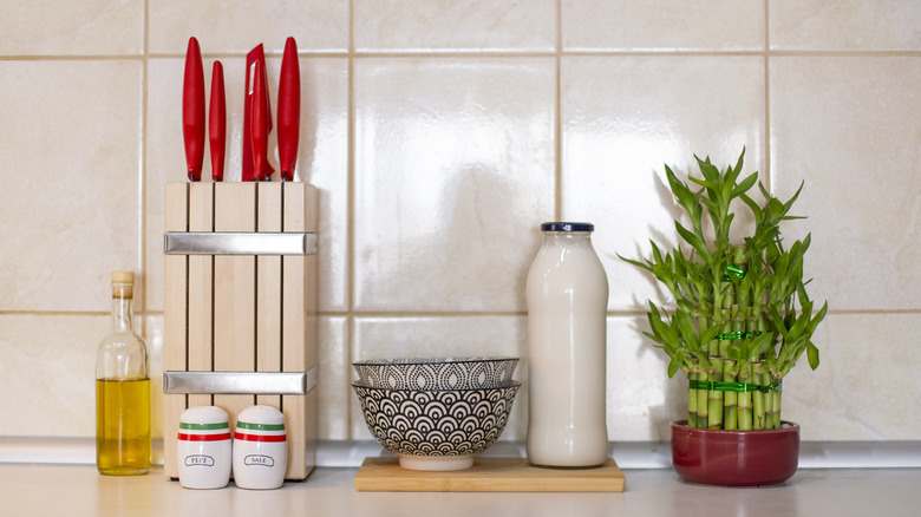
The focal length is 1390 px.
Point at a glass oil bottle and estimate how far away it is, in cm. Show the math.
Location: (122, 390)
Edge pixels: (122, 272), (122, 475)
Size in the image = 475 - 272 = 203 px
Real size ≈ 19.5 cm
Distance from the camera = focal length · real size / size in the image = 1390 · 19.5 / 203 = 133.5 cm
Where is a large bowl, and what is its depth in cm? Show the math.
Location: (436, 423)
Edge pixels: (366, 423), (507, 421)
Size in the image = √((507 - 366)² + (423 - 421)²) = 141 px
Real size ≈ 12.8 cm
Distance from the camera = focal length · real size / size in the image = 1390 · 12.8 / 141 = 126.2 cm
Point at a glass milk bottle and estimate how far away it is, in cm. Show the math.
Location: (567, 349)
Edge pixels: (567, 222), (567, 465)
Size in the image = 465 - 222 = 243 px
Real size ≈ 22.7 cm
Distance from the camera = focal length · real size / size in the image = 1390 · 22.7 / 243 = 129.8 cm
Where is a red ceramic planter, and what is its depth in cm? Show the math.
Location: (735, 455)
Edge pixels: (672, 455), (798, 456)
Size in the image = √((798 - 672)² + (456 - 455)²) = 126 px
Real size ≈ 11.5 cm
Distance from the camera = focal length · real size / size in the image = 1390 · 11.5 / 126 = 126.9 cm
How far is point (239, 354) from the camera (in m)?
1.296
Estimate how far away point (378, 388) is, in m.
1.259
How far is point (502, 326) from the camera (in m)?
1.384
